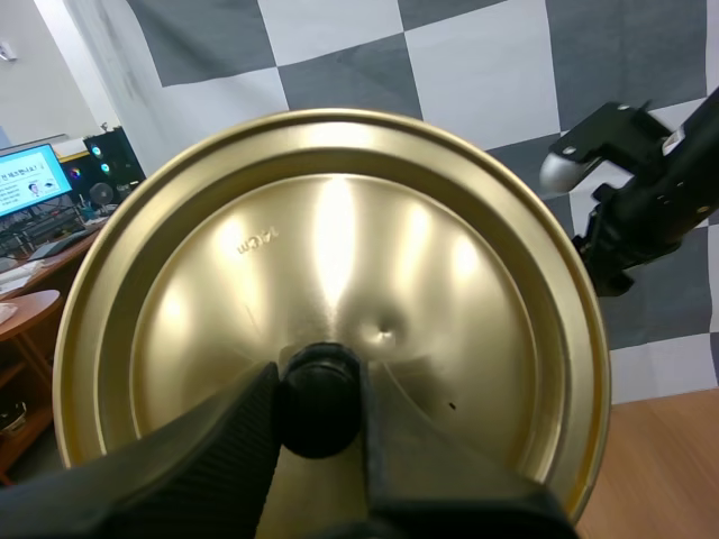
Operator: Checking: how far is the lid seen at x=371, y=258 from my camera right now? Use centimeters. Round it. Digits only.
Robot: 15
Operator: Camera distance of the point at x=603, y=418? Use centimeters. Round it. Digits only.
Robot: 14
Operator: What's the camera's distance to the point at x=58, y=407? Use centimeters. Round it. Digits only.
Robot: 14
